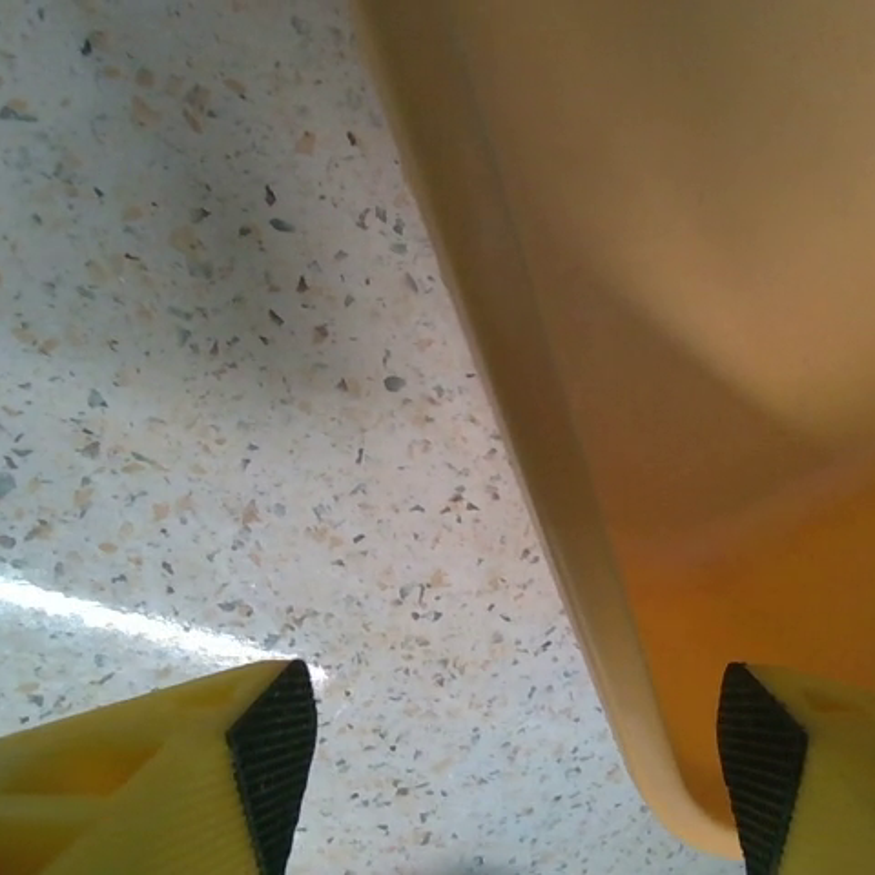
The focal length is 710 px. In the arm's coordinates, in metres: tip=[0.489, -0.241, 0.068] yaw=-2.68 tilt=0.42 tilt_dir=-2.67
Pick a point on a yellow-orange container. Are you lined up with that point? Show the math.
Yellow-orange container: pixel (764, 247)
Where the gripper would land: (413, 515)
Offset right in the picture ≈ 0.066 m
Offset up in the picture ≈ 0.045 m
Picture right, in the arm's axes = (cos(yaw), sin(yaw)) = (cos(-2.68), sin(-2.68)) = (-0.895, -0.445)
Picture up, in the arm's axes = (-sin(yaw), cos(yaw)) = (0.445, -0.895)
Move = offset right × picture right + offset up × picture up = 0.066 × (-0.895, -0.445) + 0.045 × (0.445, -0.895) = (-0.039, -0.070) m
Goal = tip + move = (0.489, -0.241) + (-0.039, -0.070) = (0.450, -0.311) m
Distance to move = √((-0.039)² + (-0.070)²) = 0.080 m
Lined up (within 0.02 m)? 0.080 ≥ 0.02, so no
